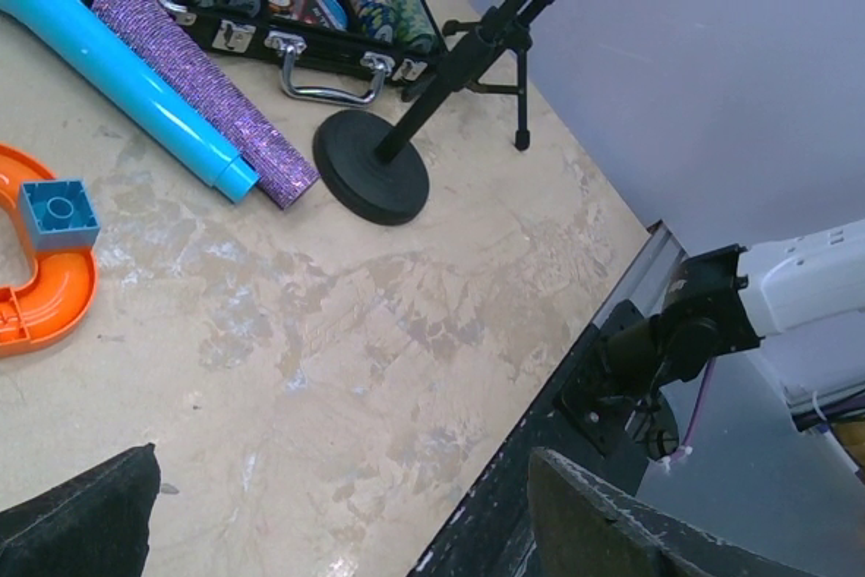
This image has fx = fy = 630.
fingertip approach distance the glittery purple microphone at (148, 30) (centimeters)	36
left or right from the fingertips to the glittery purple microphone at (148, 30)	left
